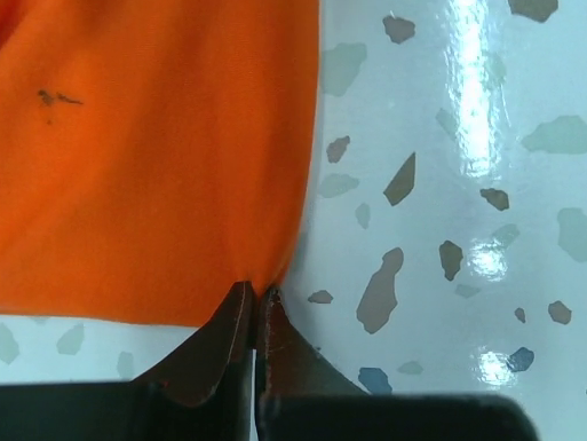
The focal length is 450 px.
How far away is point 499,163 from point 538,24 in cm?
4.5

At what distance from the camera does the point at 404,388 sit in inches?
6.23

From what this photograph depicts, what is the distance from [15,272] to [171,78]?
0.090 metres

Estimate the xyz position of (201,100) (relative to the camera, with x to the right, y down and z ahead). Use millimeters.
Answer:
(-31, -41, 150)

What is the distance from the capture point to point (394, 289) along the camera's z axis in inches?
6.13

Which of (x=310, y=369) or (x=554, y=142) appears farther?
(x=554, y=142)

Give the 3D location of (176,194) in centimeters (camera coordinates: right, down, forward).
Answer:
(-4.1, -0.9, 15.4)

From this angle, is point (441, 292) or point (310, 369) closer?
point (310, 369)

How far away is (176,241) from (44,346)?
75 mm

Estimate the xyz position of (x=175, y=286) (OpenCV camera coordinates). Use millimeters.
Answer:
(-42, 24, 158)

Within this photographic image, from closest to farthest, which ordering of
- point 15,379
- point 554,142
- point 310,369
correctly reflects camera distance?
point 310,369, point 554,142, point 15,379

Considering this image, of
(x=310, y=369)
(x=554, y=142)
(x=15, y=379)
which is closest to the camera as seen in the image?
(x=310, y=369)

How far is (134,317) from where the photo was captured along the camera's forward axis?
0.534ft

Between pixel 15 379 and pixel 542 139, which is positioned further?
pixel 15 379

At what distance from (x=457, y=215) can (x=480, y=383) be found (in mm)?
59

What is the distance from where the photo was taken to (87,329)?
0.562ft

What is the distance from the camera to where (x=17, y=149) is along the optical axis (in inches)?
6.16

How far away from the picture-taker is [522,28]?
0.471ft

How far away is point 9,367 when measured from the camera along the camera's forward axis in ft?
0.581

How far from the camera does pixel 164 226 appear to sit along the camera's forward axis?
0.155 metres

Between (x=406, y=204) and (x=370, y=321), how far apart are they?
0.043 m

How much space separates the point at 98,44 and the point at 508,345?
17.3 centimetres

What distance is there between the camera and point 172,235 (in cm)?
15.5
